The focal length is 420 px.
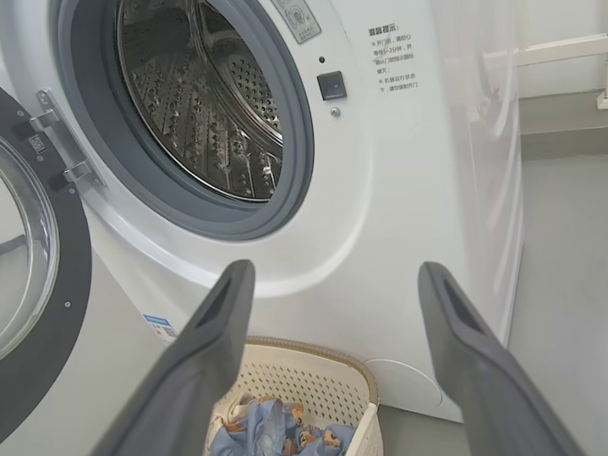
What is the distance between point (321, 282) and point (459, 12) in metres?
0.295

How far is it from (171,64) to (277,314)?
43.2 cm

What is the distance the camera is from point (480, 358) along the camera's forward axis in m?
0.074

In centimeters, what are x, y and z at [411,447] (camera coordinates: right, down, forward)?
(14.2, 29.3, 54.1)

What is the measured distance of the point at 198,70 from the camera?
731mm

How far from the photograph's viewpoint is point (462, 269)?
1.219 feet

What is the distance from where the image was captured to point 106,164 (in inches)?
22.42

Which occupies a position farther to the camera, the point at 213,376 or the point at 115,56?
the point at 115,56

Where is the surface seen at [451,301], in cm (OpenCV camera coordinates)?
(3.3, 1.7, 9.2)

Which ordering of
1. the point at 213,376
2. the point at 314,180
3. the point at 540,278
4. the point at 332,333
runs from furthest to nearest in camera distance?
the point at 540,278
the point at 332,333
the point at 314,180
the point at 213,376

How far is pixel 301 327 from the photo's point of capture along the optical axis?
0.551 metres

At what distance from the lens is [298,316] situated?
539 millimetres

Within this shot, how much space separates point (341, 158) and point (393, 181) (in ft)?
0.200

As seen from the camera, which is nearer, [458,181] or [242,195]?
[458,181]

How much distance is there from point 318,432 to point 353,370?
0.108 metres

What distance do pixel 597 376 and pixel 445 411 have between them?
8.60 inches

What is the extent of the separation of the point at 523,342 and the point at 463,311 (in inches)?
24.72

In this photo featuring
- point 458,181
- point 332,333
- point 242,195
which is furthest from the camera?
point 242,195

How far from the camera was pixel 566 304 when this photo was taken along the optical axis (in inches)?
25.45

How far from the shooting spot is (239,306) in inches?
3.69

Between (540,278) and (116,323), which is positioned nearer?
(540,278)

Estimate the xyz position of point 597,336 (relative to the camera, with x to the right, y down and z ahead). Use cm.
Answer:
(43.0, 15.9, 58.3)

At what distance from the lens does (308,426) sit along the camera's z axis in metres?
0.565
